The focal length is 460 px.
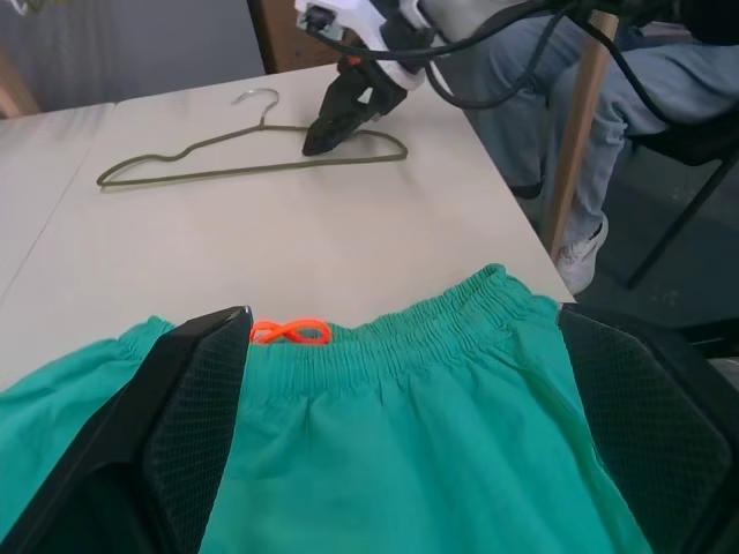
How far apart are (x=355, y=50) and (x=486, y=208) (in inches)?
5.77

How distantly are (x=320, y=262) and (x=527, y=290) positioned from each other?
0.141m

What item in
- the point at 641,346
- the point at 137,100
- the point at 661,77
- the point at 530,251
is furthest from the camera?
the point at 661,77

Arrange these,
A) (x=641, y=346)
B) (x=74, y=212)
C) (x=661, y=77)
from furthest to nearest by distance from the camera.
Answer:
(x=661, y=77), (x=74, y=212), (x=641, y=346)

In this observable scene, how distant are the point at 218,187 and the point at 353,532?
12.47 inches

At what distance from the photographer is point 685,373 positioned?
0.067 m

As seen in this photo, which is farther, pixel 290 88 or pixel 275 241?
pixel 290 88

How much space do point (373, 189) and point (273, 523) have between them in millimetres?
258

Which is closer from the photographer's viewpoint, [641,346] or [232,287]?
[641,346]

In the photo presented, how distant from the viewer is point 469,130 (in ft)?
1.357

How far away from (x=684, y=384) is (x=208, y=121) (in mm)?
524

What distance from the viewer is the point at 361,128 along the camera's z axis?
442mm

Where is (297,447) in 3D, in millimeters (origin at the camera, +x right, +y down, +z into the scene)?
(-31, 74, 202)

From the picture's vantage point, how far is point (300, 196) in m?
0.375

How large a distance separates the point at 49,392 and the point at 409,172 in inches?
11.31

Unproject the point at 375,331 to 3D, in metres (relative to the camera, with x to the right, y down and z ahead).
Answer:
(0.004, 0.028, 0.252)

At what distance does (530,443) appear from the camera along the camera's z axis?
0.621 feet

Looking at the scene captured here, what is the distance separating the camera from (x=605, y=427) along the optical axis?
85mm

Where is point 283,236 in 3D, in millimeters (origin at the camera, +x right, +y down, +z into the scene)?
(-63, -34, 342)

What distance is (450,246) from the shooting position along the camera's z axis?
310 millimetres

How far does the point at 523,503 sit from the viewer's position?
0.172 meters

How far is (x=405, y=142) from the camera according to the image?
414mm
